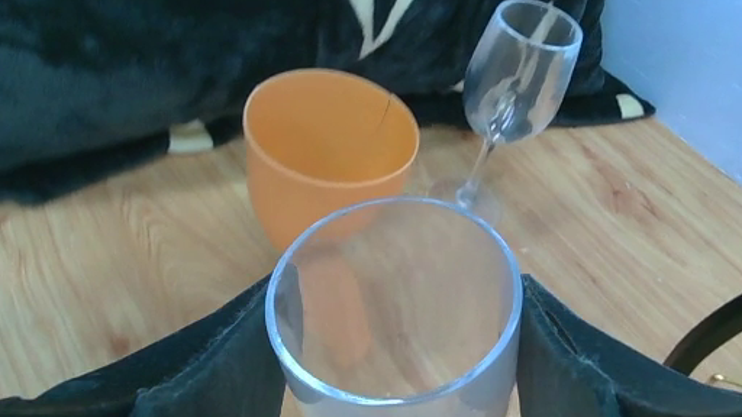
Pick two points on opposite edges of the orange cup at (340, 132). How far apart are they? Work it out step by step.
True size ≈ 8.7 cm
Endpoints: (248, 178), (401, 103)
Size in pixels = √((401 − 248)² + (178 − 103)²) = 170 px
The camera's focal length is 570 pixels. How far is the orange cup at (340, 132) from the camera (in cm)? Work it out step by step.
Depth = focal length × true size / size in pixels = 570 × 8.7 / 170 = 29.2 cm
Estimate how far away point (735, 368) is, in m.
0.446
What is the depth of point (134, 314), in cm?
35.7
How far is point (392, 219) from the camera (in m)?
0.151
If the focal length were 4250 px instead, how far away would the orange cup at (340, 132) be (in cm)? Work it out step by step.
Depth = focal length × true size / size in pixels = 4250 × 8.7 / 170 = 217.5 cm
